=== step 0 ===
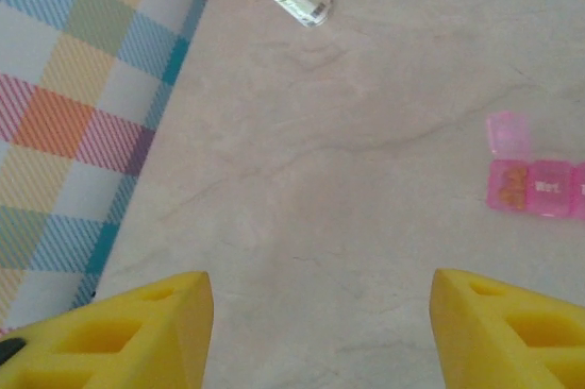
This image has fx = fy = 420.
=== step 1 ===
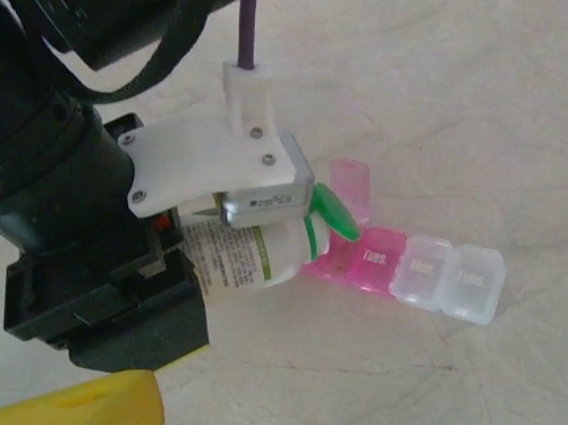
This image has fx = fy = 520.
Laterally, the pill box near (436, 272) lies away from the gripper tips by 38 mm to the right.
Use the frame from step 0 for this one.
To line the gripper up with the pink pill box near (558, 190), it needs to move 173 mm to the right.
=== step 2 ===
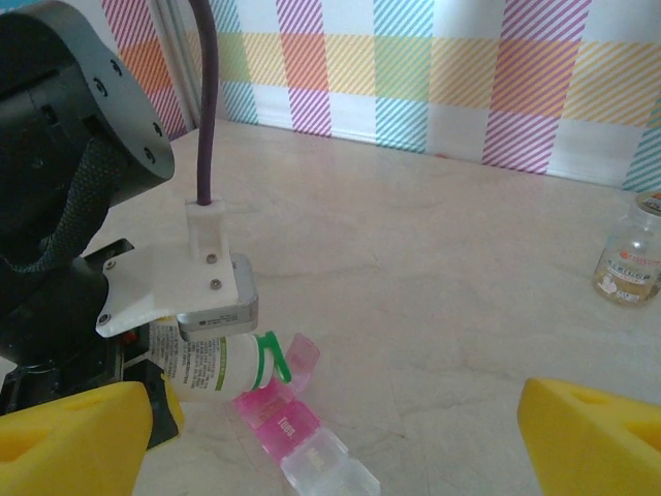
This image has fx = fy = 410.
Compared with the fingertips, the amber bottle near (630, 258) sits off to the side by 252 mm to the right.
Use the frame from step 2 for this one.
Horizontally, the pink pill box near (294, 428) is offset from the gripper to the left.
